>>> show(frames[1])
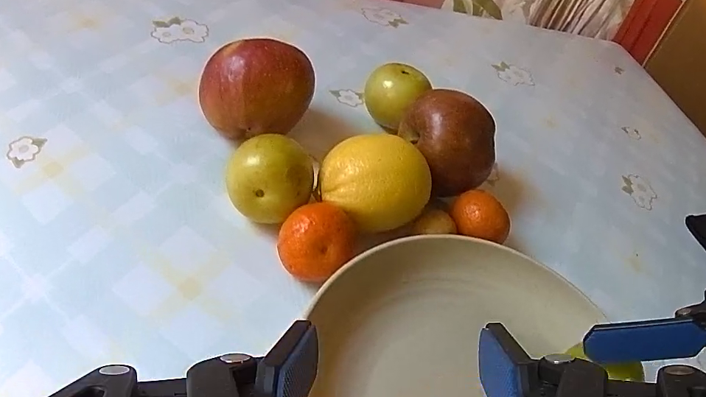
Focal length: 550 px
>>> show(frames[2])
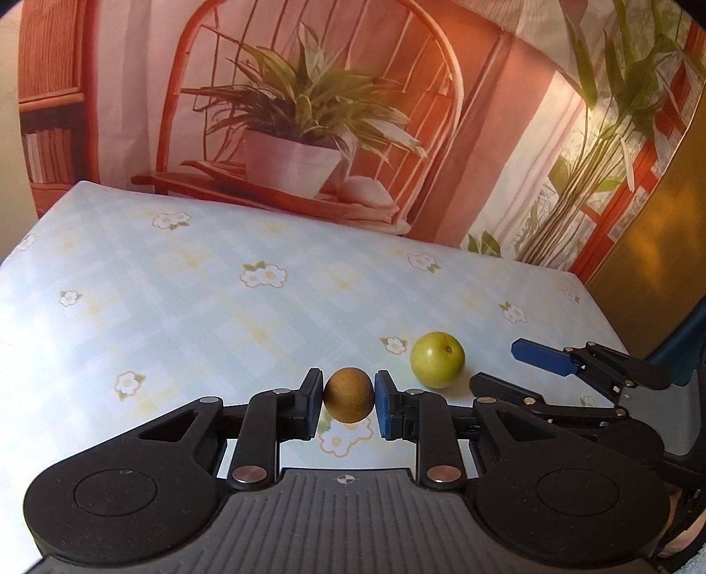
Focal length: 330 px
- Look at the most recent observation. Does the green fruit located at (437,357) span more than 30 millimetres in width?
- Yes
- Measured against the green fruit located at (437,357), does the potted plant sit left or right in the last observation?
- Left
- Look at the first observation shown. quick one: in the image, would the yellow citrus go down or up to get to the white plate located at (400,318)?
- Down
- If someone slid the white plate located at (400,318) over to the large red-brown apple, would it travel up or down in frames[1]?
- Up
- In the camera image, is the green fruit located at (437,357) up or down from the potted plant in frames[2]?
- Down
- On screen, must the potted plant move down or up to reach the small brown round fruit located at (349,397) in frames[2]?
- Down
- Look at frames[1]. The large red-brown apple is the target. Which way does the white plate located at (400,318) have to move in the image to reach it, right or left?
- Left
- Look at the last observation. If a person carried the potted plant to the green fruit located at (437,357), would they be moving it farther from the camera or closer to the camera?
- Closer
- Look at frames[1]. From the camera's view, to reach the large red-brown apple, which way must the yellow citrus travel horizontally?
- Left
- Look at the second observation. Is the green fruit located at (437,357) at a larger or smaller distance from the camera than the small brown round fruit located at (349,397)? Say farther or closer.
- Farther
